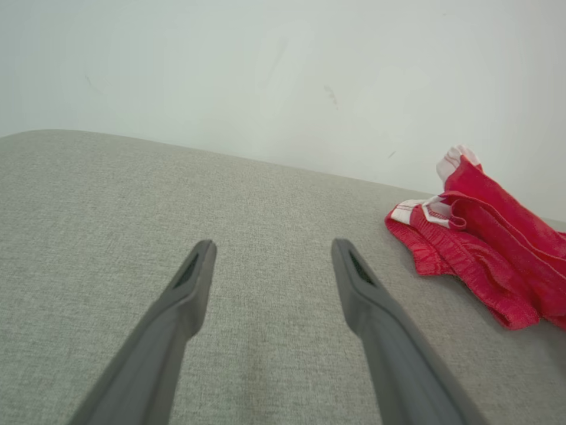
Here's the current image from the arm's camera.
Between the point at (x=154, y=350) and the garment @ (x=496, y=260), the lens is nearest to the point at (x=154, y=350).
